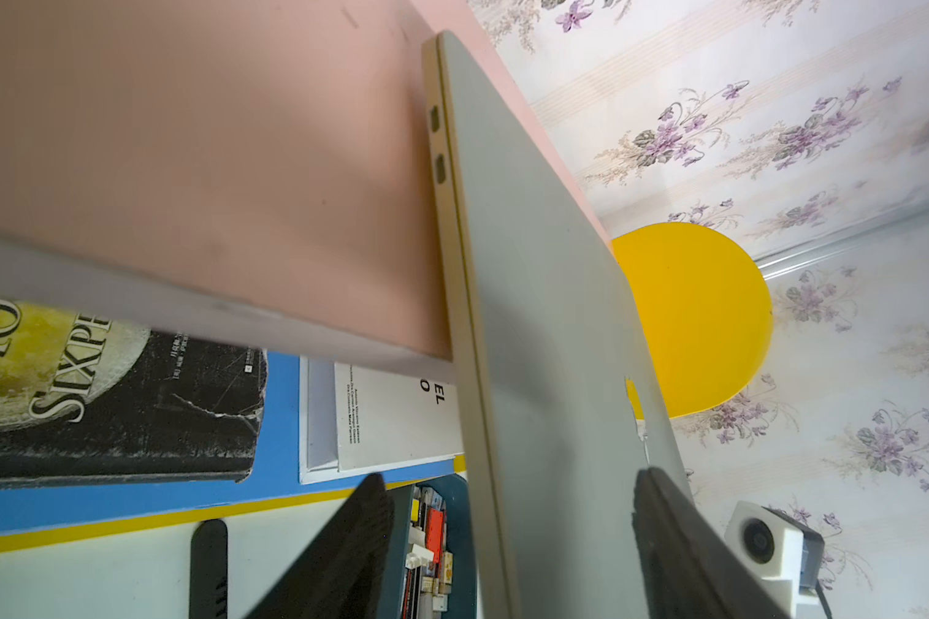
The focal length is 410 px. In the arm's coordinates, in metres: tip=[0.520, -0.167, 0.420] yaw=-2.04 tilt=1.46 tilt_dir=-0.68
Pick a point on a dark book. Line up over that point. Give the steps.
Dark book: pixel (73, 399)
Where the gripper would land: (500, 492)
Offset right in the picture ~ -0.025 m
Offset up in the picture ~ 0.079 m
Picture right, in the arm's axes = (cos(yaw), sin(yaw)) = (cos(-2.04), sin(-2.04)) = (-0.452, -0.892)
Picture up, in the arm's axes = (-sin(yaw), cos(yaw)) = (0.892, -0.452)
Move = offset right * picture right + offset up * picture up = -0.025 * (-0.452, -0.892) + 0.079 * (0.892, -0.452) = (0.082, -0.013) m
Target = tip + move = (0.520, -0.167) + (0.082, -0.013) = (0.602, -0.180) m
Length of the move = sqrt(0.082**2 + (-0.013)**2) = 0.083 m
Lined up before the move (within 0.02 m)? 0.083 >= 0.02, so no
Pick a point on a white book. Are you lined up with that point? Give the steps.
White book: pixel (379, 421)
Where the gripper would land: (500, 492)
Offset right in the picture ~ 0.158 m, after correcting for the viewing angle (in raw pixels, the point is left of the landing spot)
Offset up in the picture ~ 0.150 m
Picture right, in the arm's axes = (cos(yaw), sin(yaw)) = (cos(-2.04), sin(-2.04)) = (-0.452, -0.892)
Picture up, in the arm's axes = (-sin(yaw), cos(yaw)) = (0.892, -0.452)
Move = offset right * picture right + offset up * picture up = 0.158 * (-0.452, -0.892) + 0.150 * (0.892, -0.452) = (0.062, -0.209) m
Target = tip + move = (0.520, -0.167) + (0.062, -0.209) = (0.582, -0.376) m
Length of the move = sqrt(0.062**2 + (-0.209)**2) = 0.218 m
Lined up (within 0.02 m)? 0.218 >= 0.02, so no
